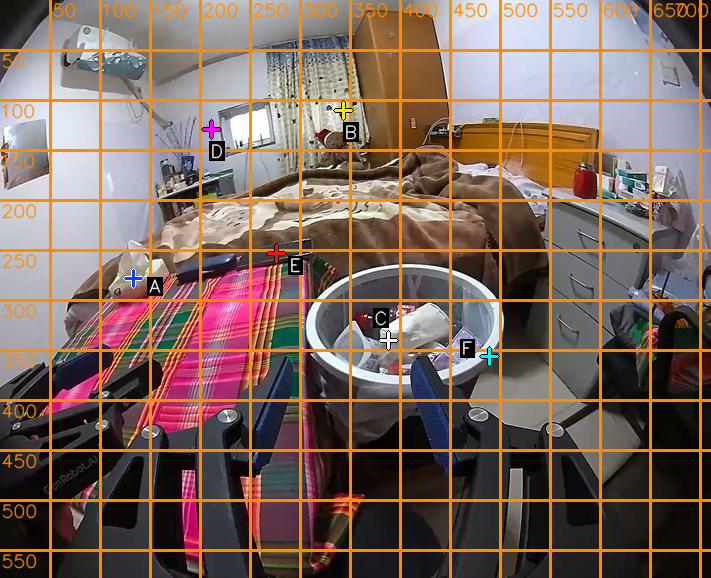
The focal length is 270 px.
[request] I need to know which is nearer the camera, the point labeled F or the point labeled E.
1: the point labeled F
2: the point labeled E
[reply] 1
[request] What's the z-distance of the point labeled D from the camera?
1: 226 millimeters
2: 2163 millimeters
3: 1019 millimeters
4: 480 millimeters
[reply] 2
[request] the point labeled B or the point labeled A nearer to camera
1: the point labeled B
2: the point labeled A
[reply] 2
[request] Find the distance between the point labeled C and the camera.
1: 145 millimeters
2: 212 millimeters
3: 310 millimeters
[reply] 3
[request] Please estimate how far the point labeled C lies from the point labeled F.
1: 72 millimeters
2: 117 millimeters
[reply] 2
